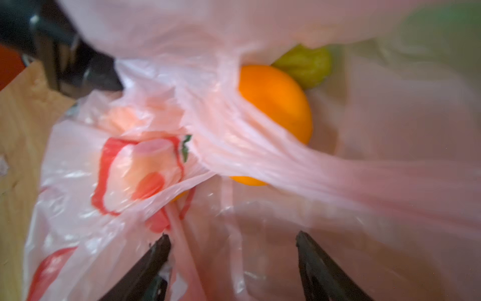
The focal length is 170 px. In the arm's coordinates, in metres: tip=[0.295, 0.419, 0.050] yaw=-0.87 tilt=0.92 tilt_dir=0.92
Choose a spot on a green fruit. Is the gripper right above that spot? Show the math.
Green fruit: at (307, 65)
Spot straight below the gripper: (244, 238)
Offset right in the picture ≈ 0.059 m
Offset up in the picture ≈ 0.111 m
Picture right, in the arm's axes = (cos(yaw), sin(yaw)) = (cos(-0.87), sin(-0.87)) = (0.645, -0.764)
Picture up, in the arm's axes = (-sin(yaw), cos(yaw)) = (0.764, 0.645)
Move = offset right * picture right + offset up * picture up = 0.059 * (0.645, -0.764) + 0.111 * (0.764, 0.645) = (0.123, 0.027) m
New position = tip + move = (0.295, 0.419) + (0.123, 0.027) = (0.418, 0.446) m
Length of the move = sqrt(0.123^2 + 0.027^2) = 0.126 m
Lined up (within 0.02 m)? 0.126 >= 0.02, so no
